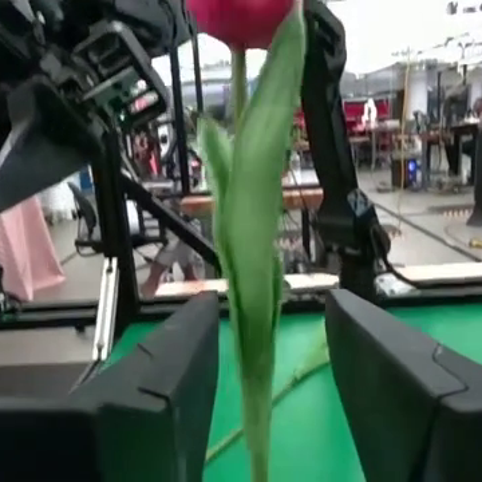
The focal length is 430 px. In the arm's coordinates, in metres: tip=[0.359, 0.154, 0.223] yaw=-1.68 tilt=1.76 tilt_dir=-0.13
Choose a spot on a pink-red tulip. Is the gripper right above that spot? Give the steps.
Pink-red tulip: pixel (253, 268)
Going straight down, the gripper lands at: (269, 310)
Gap right in the image ≈ -0.003 m
Gap up in the image ≈ 0.000 m
Image right, in the arm's axes = (cos(yaw), sin(yaw)) = (cos(-1.68), sin(-1.68)) = (-0.109, -0.994)
Image up, in the arm's axes = (-sin(yaw), cos(yaw)) = (0.994, -0.109)
Move = gap right × image right + gap up × image up = -0.003 × (-0.109, -0.994) + 0.000 × (0.994, -0.109) = (0.000, 0.003) m
Target = tip + move = (0.359, 0.154) + (0.000, 0.003) = (0.359, 0.157) m
Distance to move = √(0.000² + 0.003²) = 0.003 m
Lined up (within 0.02 m)? 0.003 < 0.02, so yes
